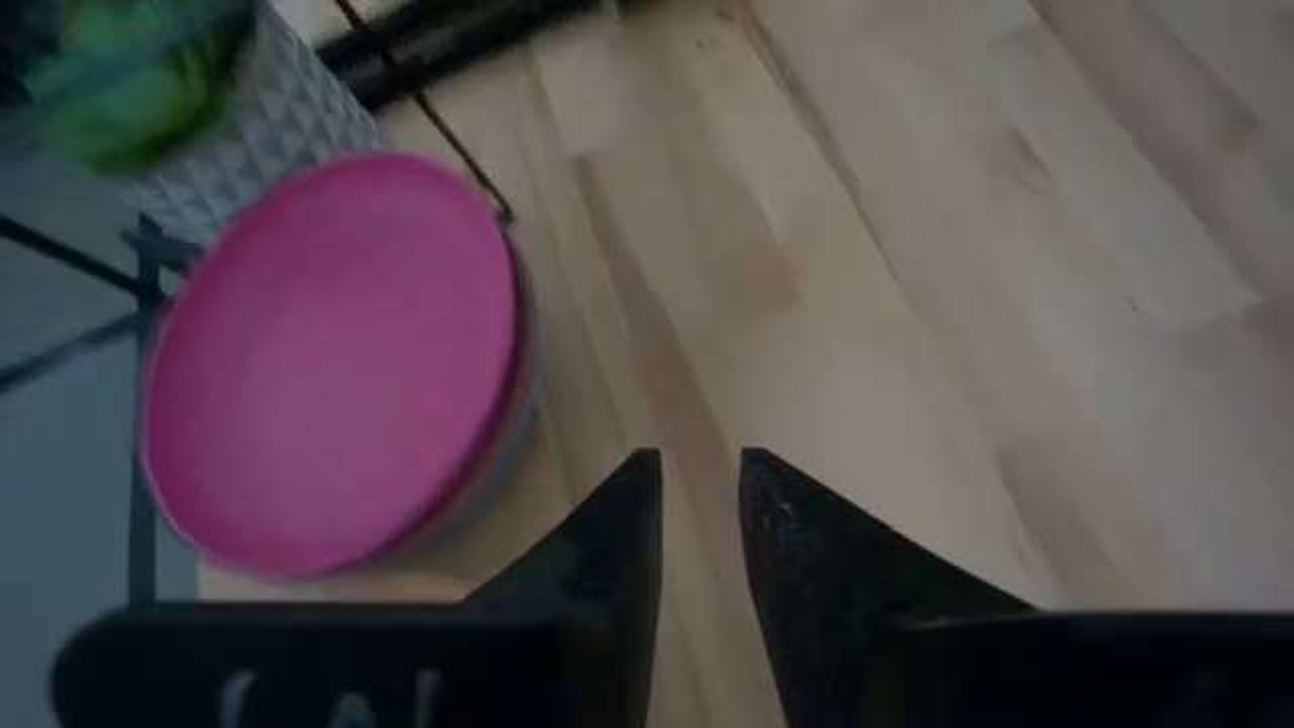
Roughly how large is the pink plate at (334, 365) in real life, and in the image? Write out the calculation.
Physical span ≈ 18.2 cm
Edges: (205, 551), (464, 182)
Span in pixels = √((464 - 205)² + (551 - 182)²) = 451 px
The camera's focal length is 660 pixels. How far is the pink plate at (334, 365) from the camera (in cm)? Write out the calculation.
Depth = focal length · physical span / span in pixels = 660 · 18.2 / 451 = 26.6 cm
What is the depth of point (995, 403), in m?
0.295
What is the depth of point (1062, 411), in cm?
28.8
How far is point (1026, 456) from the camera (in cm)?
28.5
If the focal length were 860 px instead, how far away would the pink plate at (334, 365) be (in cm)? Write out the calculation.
Depth = focal length · physical span / span in pixels = 860 · 18.2 / 451 = 34.7 cm
